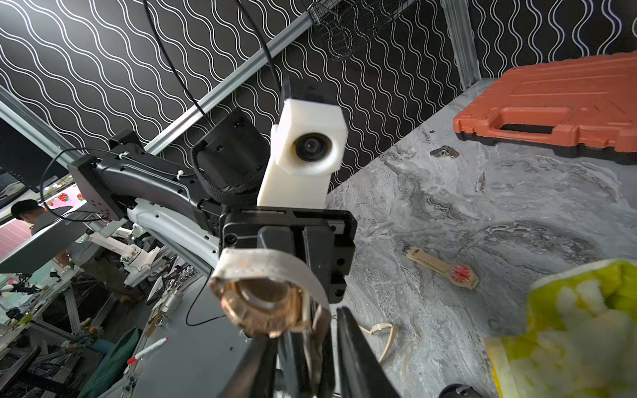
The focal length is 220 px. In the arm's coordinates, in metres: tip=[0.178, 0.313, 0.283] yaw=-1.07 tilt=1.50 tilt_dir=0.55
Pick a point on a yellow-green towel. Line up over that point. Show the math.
Yellow-green towel: pixel (560, 362)
Going straight down, the gripper lands at: (310, 321)
Gap right in the picture ≈ 0.129 m
Gap up in the picture ≈ 0.052 m (measured in the arm's xy plane; from this camera angle, the point appears below the landing spot)
Picture right, in the arm's axes = (cos(yaw), sin(yaw)) = (cos(-1.07), sin(-1.07)) = (0.480, -0.877)
Picture up, in the arm's axes = (-sin(yaw), cos(yaw)) = (0.877, 0.480)
Move = gap right × picture right + gap up × picture up = 0.129 × (0.480, -0.877) + 0.052 × (0.877, 0.480) = (0.108, -0.088) m
Goal = tip + move = (0.178, 0.313) + (0.108, -0.088) = (0.286, 0.225) m
Distance to move = √(0.108² + (-0.088)²) = 0.139 m
Lined up already (within 0.02 m)? 0.139 ≥ 0.02, so no
